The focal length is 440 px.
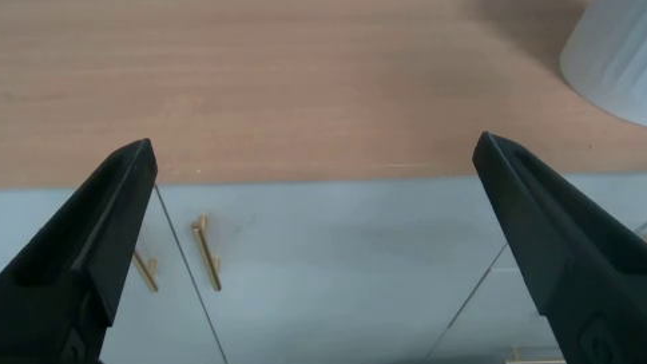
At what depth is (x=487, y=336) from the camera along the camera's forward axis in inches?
35.13

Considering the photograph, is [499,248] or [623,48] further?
[499,248]

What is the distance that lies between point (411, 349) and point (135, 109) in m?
0.787

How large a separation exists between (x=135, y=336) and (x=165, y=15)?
1.895 ft

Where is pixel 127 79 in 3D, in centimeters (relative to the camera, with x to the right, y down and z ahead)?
(-21.9, -11.5, 46.7)

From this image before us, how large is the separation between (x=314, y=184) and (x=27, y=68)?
0.364 meters

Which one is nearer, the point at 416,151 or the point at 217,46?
the point at 416,151

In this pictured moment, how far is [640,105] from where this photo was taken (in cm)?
44.8

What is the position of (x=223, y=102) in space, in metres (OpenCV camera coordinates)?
(-0.105, -0.084, 0.451)

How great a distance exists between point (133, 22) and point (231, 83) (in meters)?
0.196

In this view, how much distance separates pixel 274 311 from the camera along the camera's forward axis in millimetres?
723

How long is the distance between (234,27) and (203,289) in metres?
0.373

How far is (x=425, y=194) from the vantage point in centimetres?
44.8

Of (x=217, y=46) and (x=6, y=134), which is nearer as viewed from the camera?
(x=6, y=134)

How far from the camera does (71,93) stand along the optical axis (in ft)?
1.464

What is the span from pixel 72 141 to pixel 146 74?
118 mm

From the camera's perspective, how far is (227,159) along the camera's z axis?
39.7 cm

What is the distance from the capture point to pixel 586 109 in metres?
0.484

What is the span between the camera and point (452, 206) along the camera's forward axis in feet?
1.556

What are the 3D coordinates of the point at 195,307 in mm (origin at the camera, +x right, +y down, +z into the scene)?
(-205, 201, 687)

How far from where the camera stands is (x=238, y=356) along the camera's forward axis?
93.3cm
